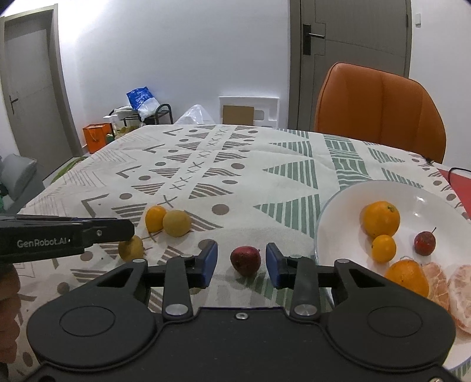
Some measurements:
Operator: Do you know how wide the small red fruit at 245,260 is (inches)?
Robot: 1.0 inches.
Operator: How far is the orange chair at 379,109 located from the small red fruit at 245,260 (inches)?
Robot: 26.1 inches.
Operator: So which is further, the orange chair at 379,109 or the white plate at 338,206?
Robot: The orange chair.
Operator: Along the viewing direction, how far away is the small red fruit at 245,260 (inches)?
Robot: 6.6 inches.
